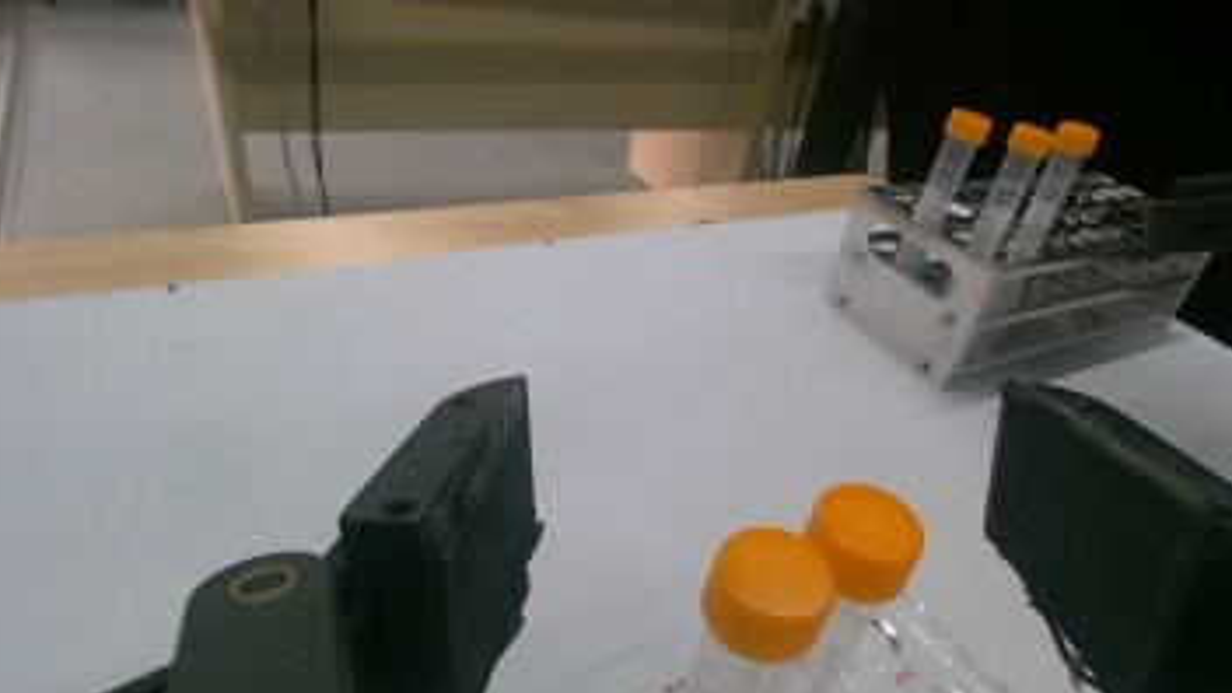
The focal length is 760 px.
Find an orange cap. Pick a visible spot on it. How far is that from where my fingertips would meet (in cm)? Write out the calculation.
Where the fingertips would meet: at (752, 433), depth ≈ 11.2 cm
Orange cap: at (771, 582), depth ≈ 12.3 cm
Ahead = object depth − fingertip depth = 12.3 − 11.2 = 1.1 cm
Right of the fingertips ≈ 0.4 cm
Down from the fingertips ≈ 2.4 cm
Distance = √(ahead² + right² + down²) = √(1.1² + 0.4² + 2.4²) = 2.7 cm
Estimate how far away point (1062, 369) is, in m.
0.457
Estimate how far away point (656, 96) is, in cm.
168.0
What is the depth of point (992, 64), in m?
1.281
